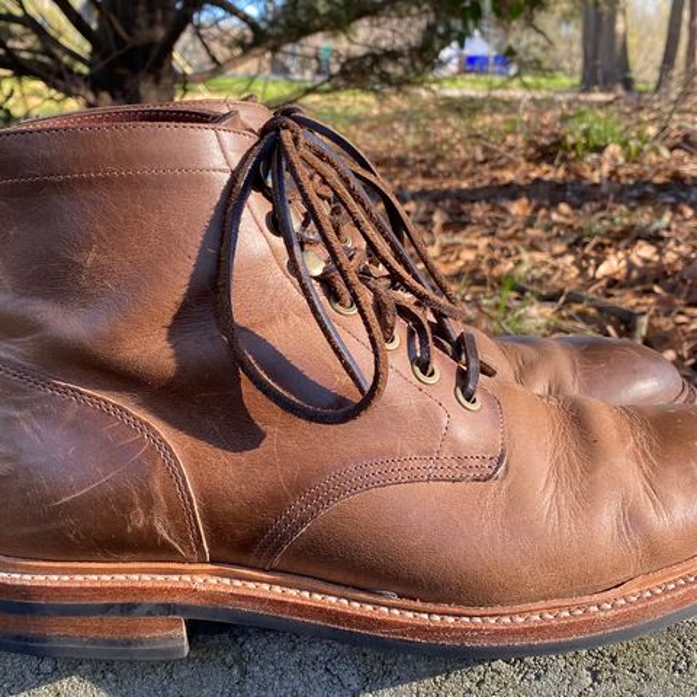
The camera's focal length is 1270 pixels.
depth to the brown shoelace at column 334, row 262 = 16.9 inches.
